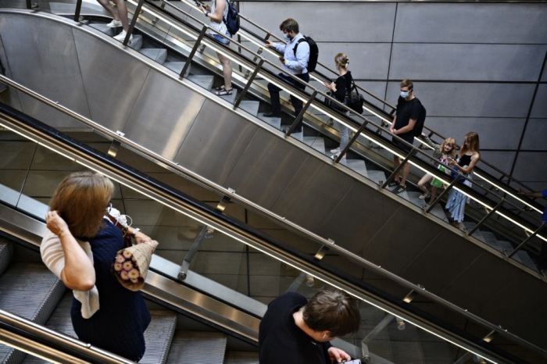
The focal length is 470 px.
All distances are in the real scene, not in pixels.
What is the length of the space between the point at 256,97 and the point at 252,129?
1.62ft

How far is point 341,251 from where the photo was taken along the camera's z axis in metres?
3.40

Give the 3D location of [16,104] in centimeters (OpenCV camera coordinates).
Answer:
(-236, -71, 433)

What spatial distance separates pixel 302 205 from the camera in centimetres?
589

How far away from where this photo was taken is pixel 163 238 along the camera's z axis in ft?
10.4

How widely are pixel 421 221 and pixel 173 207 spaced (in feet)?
13.1

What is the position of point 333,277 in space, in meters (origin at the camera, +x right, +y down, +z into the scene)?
(0.41, 0.66, 3.26)

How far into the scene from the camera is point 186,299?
10.6 feet

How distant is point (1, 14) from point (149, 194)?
3851mm

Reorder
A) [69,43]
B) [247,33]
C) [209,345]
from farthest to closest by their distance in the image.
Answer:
[247,33] > [69,43] > [209,345]

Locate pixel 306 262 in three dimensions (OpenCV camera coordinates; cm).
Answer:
(23, 55, 322)

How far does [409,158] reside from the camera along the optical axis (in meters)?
5.77

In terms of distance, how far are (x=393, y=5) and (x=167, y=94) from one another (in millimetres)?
4528

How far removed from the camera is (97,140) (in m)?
3.66

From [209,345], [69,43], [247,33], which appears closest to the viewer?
[209,345]

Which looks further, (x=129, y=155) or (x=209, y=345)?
(x=129, y=155)

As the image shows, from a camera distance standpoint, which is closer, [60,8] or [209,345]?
[209,345]

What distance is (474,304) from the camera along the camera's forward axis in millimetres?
6523

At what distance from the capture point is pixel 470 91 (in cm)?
852

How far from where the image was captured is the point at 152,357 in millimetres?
2926

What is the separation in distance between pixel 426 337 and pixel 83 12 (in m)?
5.05

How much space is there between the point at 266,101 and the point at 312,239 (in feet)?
9.66
